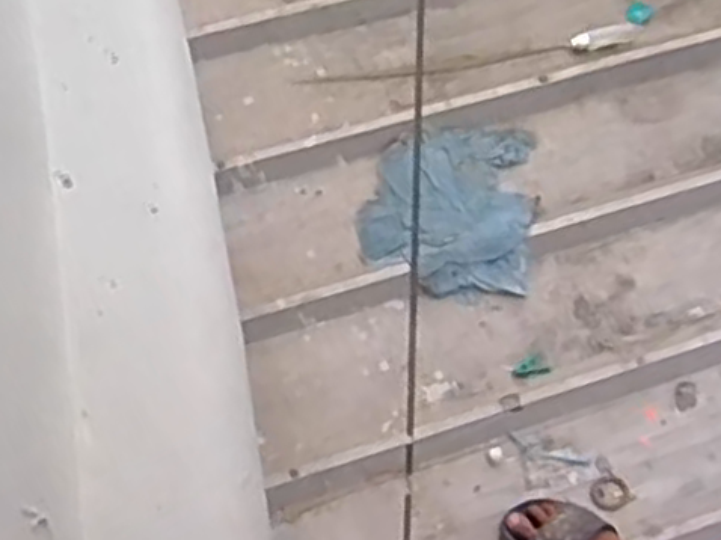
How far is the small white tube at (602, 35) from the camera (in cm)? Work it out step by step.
Endpoints: (568, 46), (645, 28)
Real size ≈ 13.5 cm
Apparent size = √((645 − 568)² + (46 − 28)²) = 79 px
Focal length ≈ 1040 px
Distance = focal length × real size / apparent size = 1040 × 13.5 / 79 = 177.7 cm
